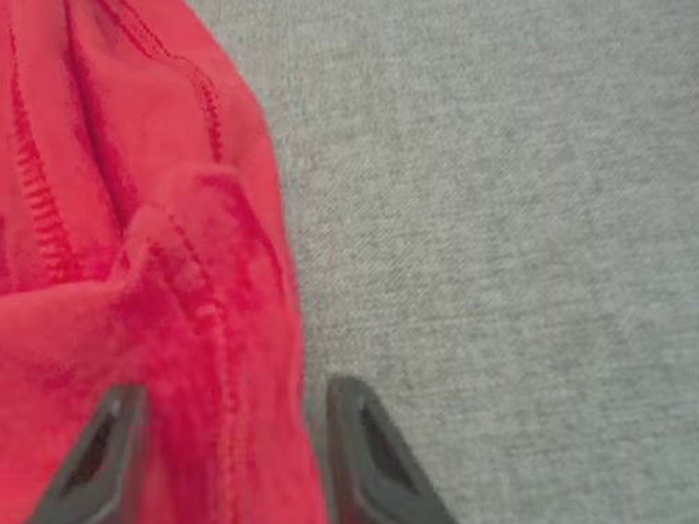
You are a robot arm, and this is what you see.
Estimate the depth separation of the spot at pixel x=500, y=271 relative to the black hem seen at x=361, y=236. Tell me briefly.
I can't tell, because I don't see any black hem.

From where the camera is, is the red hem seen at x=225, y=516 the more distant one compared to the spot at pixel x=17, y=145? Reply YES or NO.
NO

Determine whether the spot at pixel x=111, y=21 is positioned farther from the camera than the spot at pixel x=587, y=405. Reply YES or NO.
YES

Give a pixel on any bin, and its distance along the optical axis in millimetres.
I can't tell, because I don't see any bin.

